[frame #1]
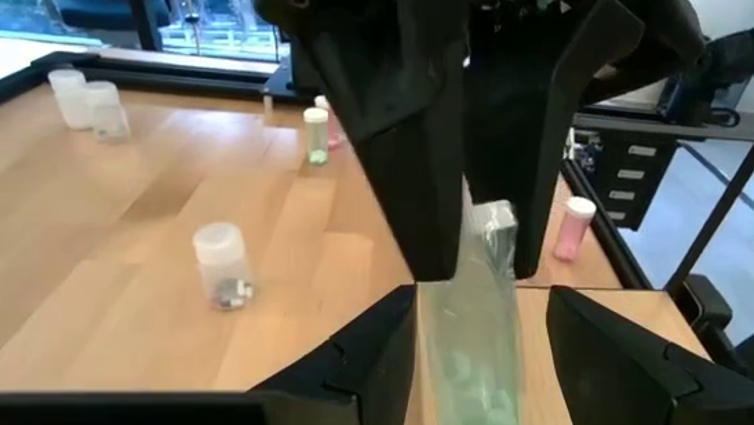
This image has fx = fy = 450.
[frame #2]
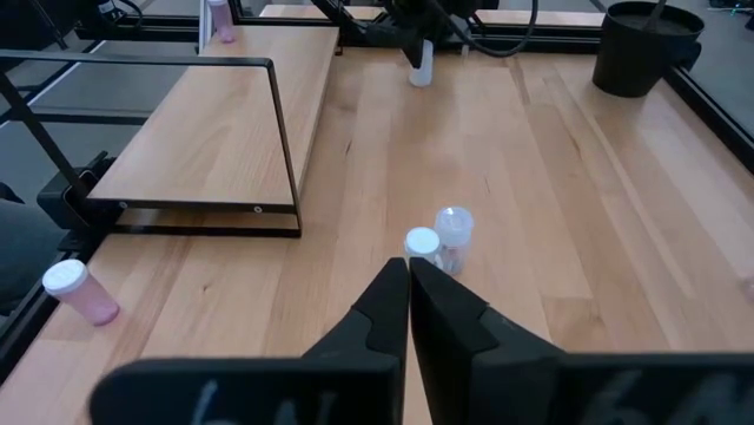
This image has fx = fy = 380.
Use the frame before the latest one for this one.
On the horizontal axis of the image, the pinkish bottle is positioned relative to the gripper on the right.
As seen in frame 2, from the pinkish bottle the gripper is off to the right.
